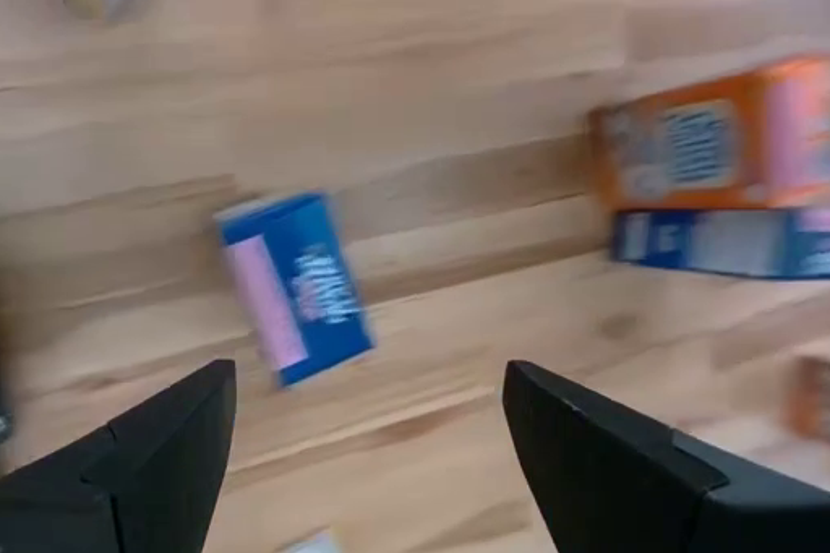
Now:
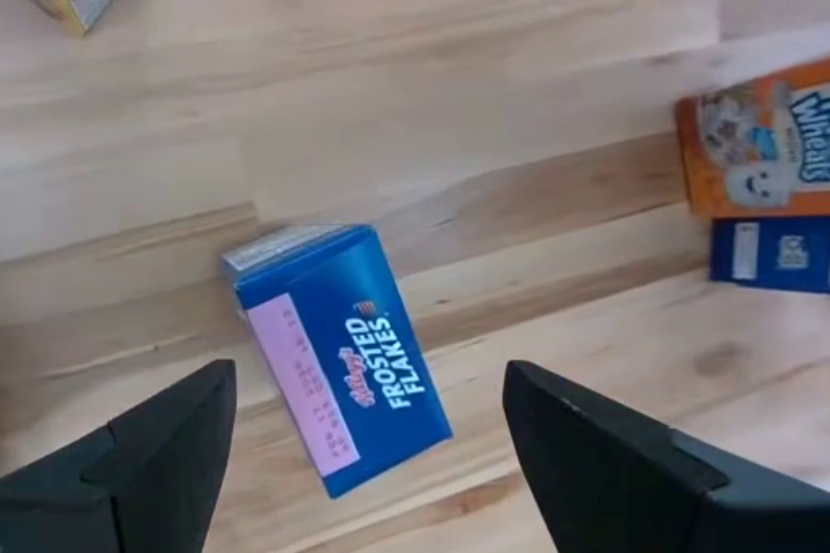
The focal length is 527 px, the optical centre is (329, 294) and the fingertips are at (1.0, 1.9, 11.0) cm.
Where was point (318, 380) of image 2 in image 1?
[281, 299]
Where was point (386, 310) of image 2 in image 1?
[333, 252]
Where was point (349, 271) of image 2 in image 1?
[307, 222]
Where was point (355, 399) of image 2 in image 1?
[306, 315]
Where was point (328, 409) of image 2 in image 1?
[287, 320]
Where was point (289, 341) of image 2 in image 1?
[260, 269]
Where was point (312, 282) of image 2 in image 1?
[279, 228]
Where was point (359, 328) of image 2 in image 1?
[310, 263]
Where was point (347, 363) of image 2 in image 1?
[301, 288]
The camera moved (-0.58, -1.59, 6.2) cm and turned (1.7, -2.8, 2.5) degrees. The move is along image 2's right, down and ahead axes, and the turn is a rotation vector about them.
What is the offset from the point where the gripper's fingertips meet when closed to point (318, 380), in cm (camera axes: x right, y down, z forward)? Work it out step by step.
Match in image 1: (281, 299)
Lens distortion: small
Without the rotation = (281, 299) rotated by (-1.7, 2.8, -2.5) degrees = (307, 316)
Disparity in y = 316 - 380 = -64 px
Pixels from centre = 316 - 294 = 22 px
Depth = (focal length × move down - pixels from centre × move ahead) / disparity = (527 × (-1.59) - 22 × 6.2) / (-64) = (-837.93 - 136.4) / (-64) = -974.33 / (-64) = 15.2 cm
Right of the camera = (x - centre x) × depth / focal length = (318 - 329) × 15.2 / 527 = -0.3 cm
Down from the camera = (y - centre y) × depth / focal length = (380 - 294) × 15.2 / 527 = 2.5 cm
Offset = (right, down, depth) - fingertips = (-0.3, 2.5, 15.2) - (1.0, 1.9, 11.0) = (-1.3, 0.6, 4.2) cm
Between the fingers? no
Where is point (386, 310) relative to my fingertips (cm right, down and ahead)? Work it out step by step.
Match in image 1: (333, 252)
Lens distortion: small
Without the rotation = (333, 252) rotated by (-1.7, 2.8, -2.5) degrees = (357, 267)
Disparity in y = 267 - 310 = -43 px
Pixels from centre = 267 - 294 = -27 px
Depth = (focal length × move down - pixels from centre × move ahead) / disparity = (527 × (-1.59) - (-27) × 6.2) / (-43) = (-837.93 - (-167.4)) / (-43) = -670.53 / (-43) = 15.6 cm
Right of the camera = (x - centre x) × depth / focal length = (386 - 329) × 15.6 / 527 = 1.7 cm
Down from the camera = (y - centre y) × depth / focal length = (310 - 294) × 15.6 / 527 = 0.5 cm
Offset = (right, down, depth) - fingertips = (1.7, 0.5, 15.6) - (1.0, 1.9, 11.0) = (0.7, -1.4, 4.6) cm
Between the fingers? no
